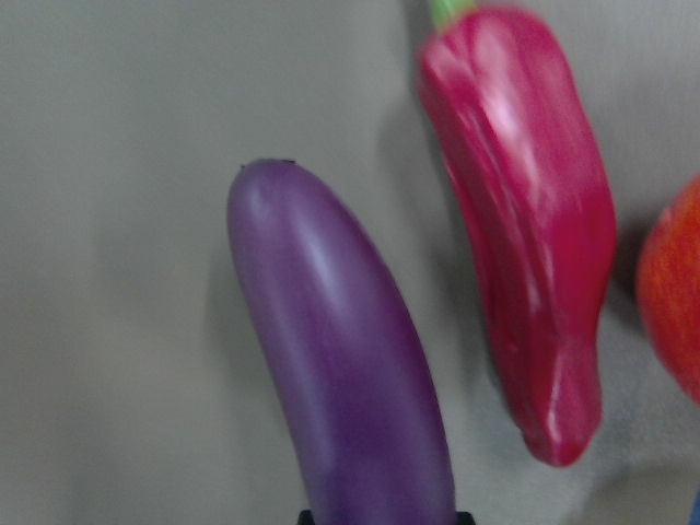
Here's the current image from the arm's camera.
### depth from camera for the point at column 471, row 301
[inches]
7.1in

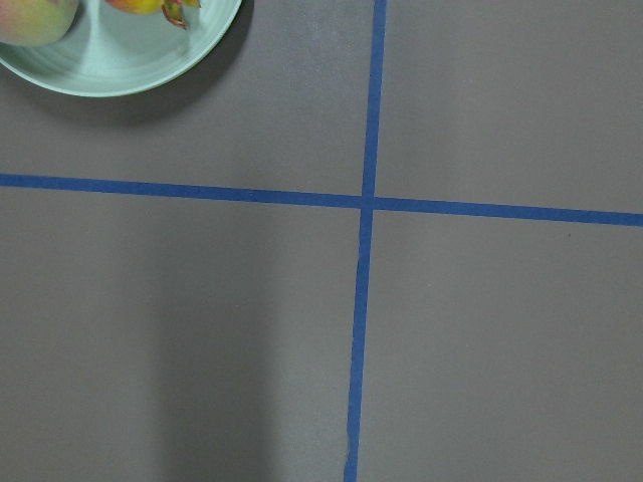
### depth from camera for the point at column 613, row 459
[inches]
14.6in

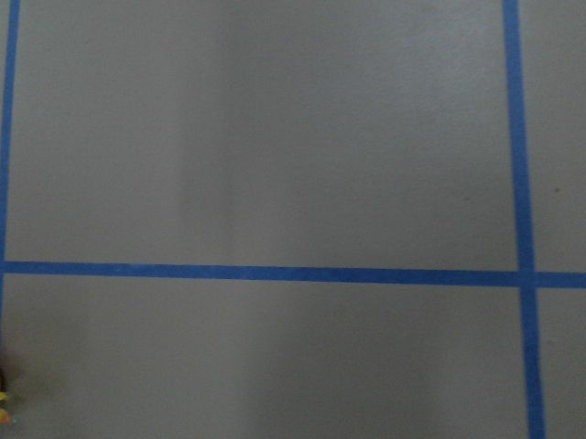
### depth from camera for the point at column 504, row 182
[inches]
10.6in

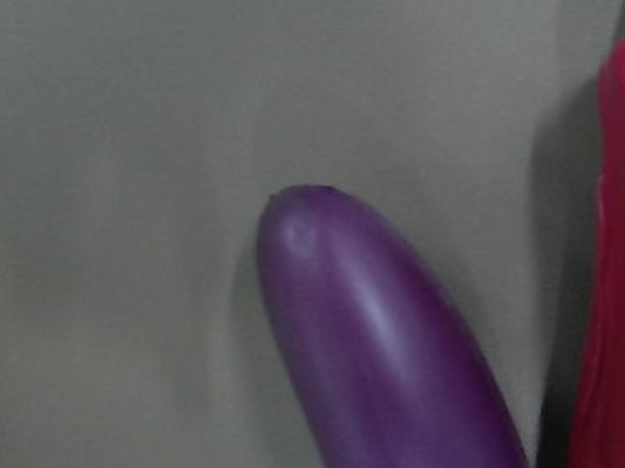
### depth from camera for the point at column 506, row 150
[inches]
6.9in

